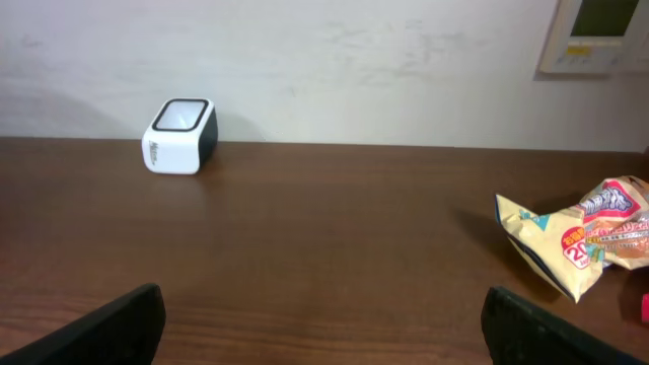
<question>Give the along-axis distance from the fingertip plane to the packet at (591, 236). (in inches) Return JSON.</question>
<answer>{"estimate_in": 7.7}</answer>
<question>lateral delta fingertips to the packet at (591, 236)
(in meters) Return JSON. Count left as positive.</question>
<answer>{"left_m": -0.261}</answer>
